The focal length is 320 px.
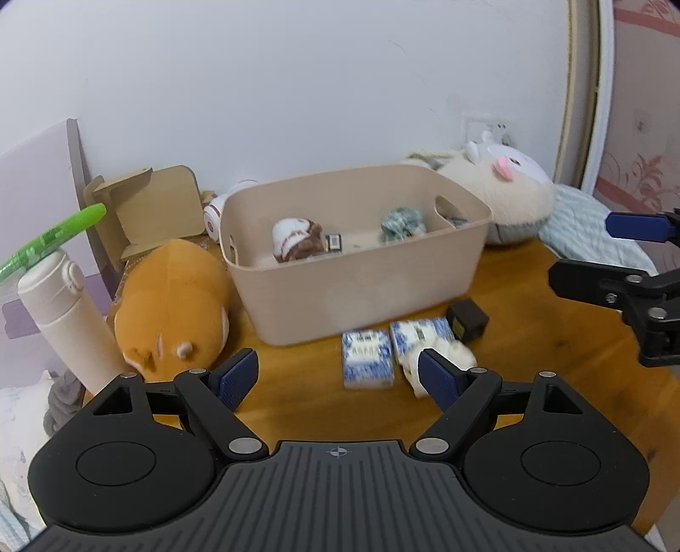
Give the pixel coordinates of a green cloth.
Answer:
[402,221]

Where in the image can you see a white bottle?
[64, 314]

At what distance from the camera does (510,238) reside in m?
0.425

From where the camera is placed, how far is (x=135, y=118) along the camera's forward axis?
421mm

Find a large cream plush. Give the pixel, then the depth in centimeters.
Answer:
(506,200), 39.5 centimeters

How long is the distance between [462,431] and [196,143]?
58.4 cm

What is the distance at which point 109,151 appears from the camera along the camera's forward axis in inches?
17.11

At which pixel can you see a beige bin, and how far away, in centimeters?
(366,289), 30.0 centimeters

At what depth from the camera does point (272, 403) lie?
0.923ft

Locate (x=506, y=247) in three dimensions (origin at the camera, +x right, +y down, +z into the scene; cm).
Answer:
(27.7, -5.3, 47.6)

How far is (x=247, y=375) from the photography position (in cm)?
12.7

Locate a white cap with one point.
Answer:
(51, 288)

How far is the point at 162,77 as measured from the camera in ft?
1.306

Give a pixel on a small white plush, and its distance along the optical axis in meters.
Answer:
[460, 353], 0.264 meters

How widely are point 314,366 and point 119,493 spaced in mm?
283

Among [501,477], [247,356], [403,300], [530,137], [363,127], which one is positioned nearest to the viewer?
[501,477]

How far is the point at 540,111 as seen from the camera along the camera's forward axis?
0.634 metres

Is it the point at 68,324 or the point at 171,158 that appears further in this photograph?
the point at 171,158

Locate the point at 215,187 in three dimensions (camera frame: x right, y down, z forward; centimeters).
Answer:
(-23.6, -17.2, 55.1)

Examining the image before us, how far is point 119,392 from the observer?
7.5 cm

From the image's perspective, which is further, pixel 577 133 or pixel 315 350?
pixel 577 133

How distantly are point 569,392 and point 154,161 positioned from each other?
0.629 metres

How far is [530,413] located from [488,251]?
1.474 feet
